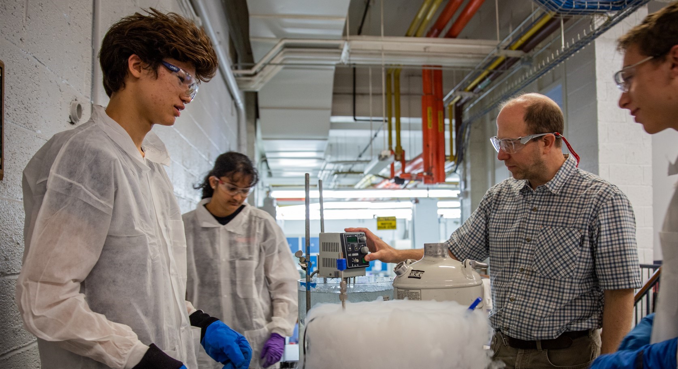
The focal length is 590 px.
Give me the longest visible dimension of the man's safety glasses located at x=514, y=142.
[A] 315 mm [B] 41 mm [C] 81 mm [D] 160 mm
D
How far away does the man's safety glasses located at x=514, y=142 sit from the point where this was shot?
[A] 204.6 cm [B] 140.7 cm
B
